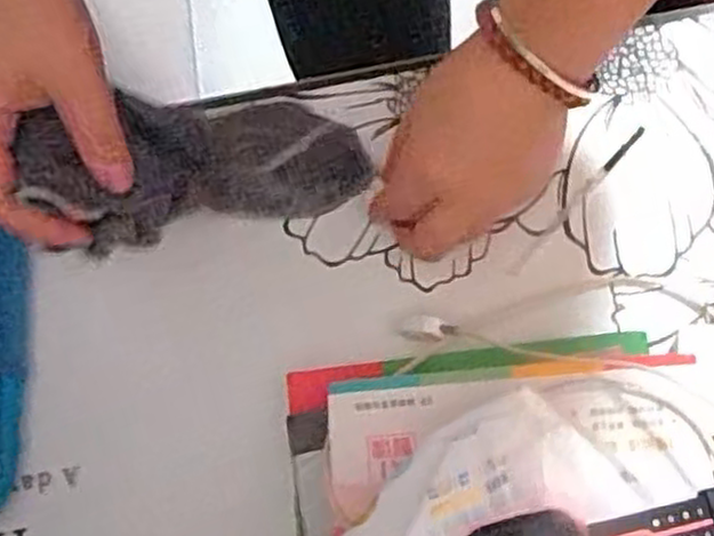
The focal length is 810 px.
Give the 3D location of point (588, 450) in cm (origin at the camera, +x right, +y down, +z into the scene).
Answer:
(9.5, 7.5, 31.7)

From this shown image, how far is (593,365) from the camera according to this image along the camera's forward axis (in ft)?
1.183

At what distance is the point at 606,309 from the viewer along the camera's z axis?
1.394ft

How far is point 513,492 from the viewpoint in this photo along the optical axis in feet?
1.003

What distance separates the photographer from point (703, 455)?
13.18 inches

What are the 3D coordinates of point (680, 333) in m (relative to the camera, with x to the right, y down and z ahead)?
(0.172, 0.034, 0.408)

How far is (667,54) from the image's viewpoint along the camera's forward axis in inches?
17.96

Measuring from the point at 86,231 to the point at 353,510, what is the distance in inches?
6.78

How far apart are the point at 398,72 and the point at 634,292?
7.37 inches

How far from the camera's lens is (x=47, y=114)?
378 mm

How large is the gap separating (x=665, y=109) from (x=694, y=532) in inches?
9.96

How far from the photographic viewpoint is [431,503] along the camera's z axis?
303 mm

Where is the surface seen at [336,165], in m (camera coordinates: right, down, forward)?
(-0.008, -0.056, 0.475)

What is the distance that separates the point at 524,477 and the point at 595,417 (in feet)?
0.200

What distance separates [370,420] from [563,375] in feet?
0.296

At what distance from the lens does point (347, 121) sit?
48.1 centimetres

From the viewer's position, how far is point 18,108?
372 millimetres

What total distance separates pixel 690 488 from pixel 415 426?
12.5cm
